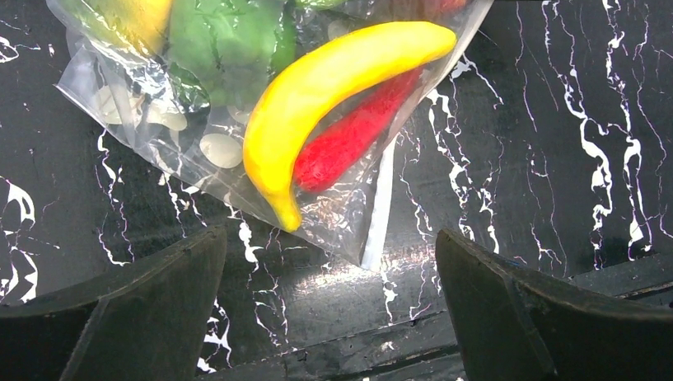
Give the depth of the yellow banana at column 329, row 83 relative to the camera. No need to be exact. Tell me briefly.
196 mm or so.
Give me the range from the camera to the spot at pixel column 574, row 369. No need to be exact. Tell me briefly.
I'd estimate 65 mm.
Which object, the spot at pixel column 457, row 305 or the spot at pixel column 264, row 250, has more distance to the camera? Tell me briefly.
I'd go with the spot at pixel column 264, row 250.
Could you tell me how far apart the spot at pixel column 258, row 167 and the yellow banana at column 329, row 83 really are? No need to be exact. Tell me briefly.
Just about 62 mm.
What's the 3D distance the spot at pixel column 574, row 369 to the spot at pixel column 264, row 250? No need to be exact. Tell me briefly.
The distance is about 212 mm.
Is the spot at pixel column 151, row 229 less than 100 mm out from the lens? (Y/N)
N.
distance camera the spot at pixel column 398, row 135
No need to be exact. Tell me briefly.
Looks like 278 mm.
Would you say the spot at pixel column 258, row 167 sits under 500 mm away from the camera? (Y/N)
Y.
